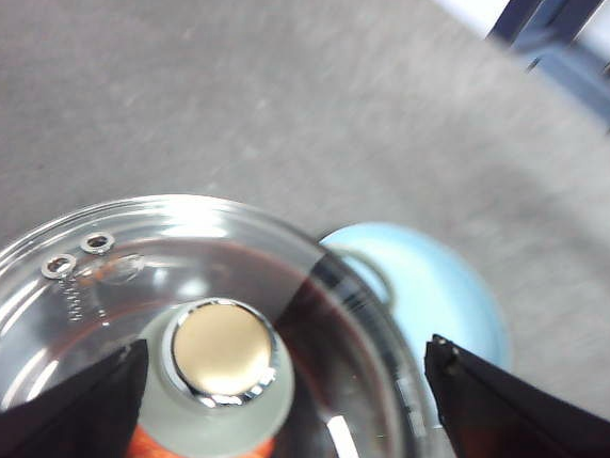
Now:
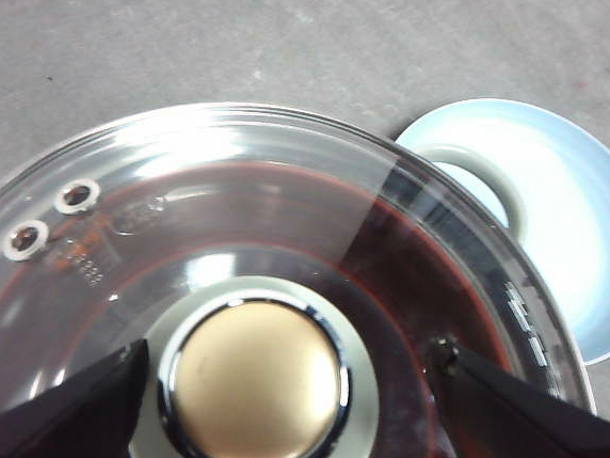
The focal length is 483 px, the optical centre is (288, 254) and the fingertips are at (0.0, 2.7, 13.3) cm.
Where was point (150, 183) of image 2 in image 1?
[146, 243]
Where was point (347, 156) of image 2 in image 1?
[288, 247]
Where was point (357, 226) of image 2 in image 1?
[290, 299]
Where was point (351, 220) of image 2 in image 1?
[285, 294]
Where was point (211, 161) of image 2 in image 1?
[188, 236]
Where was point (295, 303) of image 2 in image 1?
[249, 312]
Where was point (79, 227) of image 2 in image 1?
[93, 264]
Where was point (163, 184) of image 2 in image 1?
[154, 246]
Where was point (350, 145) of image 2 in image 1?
[291, 240]
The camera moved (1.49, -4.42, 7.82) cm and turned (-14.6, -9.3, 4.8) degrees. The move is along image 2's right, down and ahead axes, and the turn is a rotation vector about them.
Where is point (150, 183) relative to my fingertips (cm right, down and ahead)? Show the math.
Match in image 1: (146, 243)
Lens distortion: small
With the camera's turn undone = (146, 243) rotated by (14.6, 9.3, -4.8) degrees = (219, 128)
Shift in x = 219 - 150 = 69 px
Pixels from centre = 219 - 288 = -69 px
Depth = (focal length * move right - pixels from centre * move ahead) / shift = (483 * 1.49 - (-69) * 7.82) / 69 = (719.67 - (-539.58)) / 69 = 1259.25 / 69 = 18.2 cm
Right of the camera = (x - centre x) * depth / focal length = (150 - 288) * 18.2 / 483 = -5.2 cm
Down from the camera = (y - centre y) * depth / focal length = (183 - 254) * 18.2 / 483 = -2.7 cm
From the fingertips = (right, down, depth) - fingertips = (-5.2, -2.7, 18.2) - (0.0, 2.7, 13.3) = (-5.2, -5.4, 4.9) cm
Between the fingers? no
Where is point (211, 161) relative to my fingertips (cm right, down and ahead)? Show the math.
Match in image 1: (188, 236)
Lens distortion: small
With the camera's turn undone = (188, 236) rotated by (14.6, 9.3, -4.8) degrees = (259, 116)
Shift in x = 259 - 211 = 48 px
Pixels from centre = 259 - 288 = -29 px
Depth = (focal length * move right - pixels from centre * move ahead) / shift = (483 * 1.49 - (-29) * 7.82) / 48 = (719.67 - (-226.78)) / 48 = 946.45 / 48 = 19.7 cm
Right of the camera = (x - centre x) * depth / focal length = (211 - 288) * 19.7 / 483 = -3.1 cm
Down from the camera = (y - centre y) * depth / focal length = (161 - 254) * 19.7 / 483 = -3.8 cm
From the fingertips = (right, down, depth) - fingertips = (-3.1, -3.8, 19.7) - (0.0, 2.7, 13.3) = (-3.1, -6.5, 6.4) cm
Between the fingers? no
